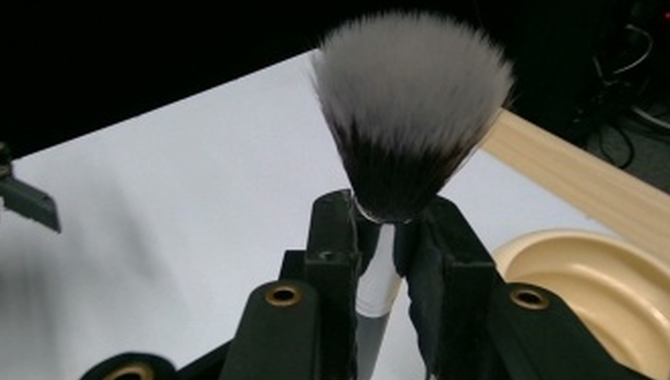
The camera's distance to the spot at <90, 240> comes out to 374 mm.
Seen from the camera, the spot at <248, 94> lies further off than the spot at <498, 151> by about 81 mm.
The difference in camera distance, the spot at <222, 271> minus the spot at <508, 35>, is -982 mm.
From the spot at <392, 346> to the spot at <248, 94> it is 354 mm.
